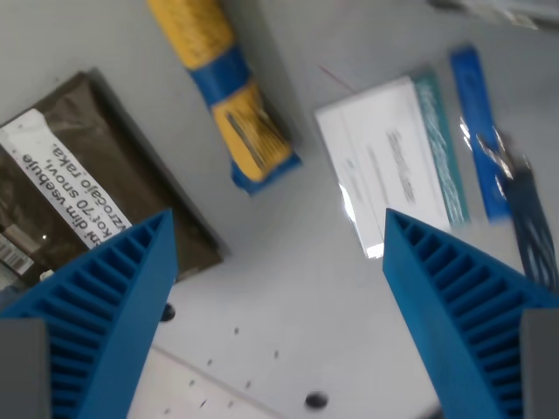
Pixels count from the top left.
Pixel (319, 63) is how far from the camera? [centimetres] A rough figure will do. 31 centimetres
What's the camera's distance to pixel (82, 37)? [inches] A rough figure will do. 12 inches
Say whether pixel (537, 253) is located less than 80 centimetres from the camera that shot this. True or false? true
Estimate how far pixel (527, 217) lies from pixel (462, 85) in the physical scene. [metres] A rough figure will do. 0.10 metres
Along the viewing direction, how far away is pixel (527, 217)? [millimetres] 340 millimetres
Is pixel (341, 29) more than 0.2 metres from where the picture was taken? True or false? true
